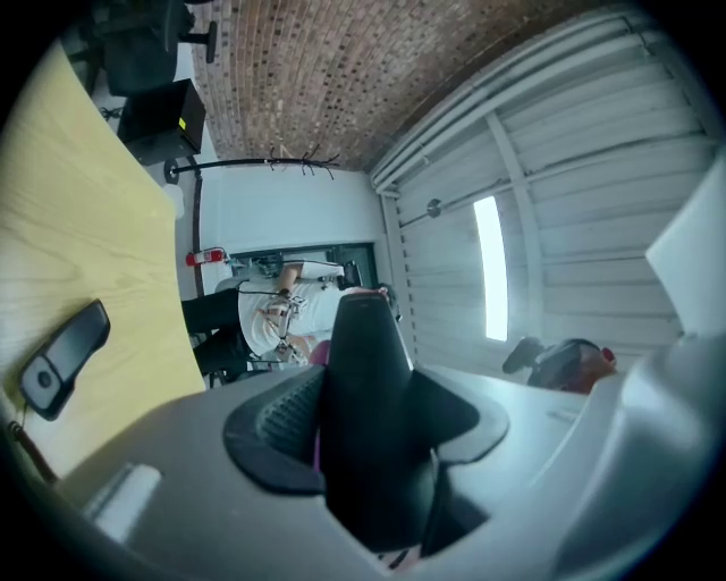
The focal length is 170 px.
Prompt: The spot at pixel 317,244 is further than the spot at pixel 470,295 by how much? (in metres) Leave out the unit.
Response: 0.56

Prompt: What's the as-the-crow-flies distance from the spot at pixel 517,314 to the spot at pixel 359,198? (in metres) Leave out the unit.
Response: 2.61

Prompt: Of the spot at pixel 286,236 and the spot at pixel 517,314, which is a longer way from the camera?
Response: spot at pixel 286,236

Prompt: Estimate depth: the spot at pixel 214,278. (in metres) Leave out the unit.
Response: 1.74

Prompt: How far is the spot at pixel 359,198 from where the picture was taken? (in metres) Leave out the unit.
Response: 2.55

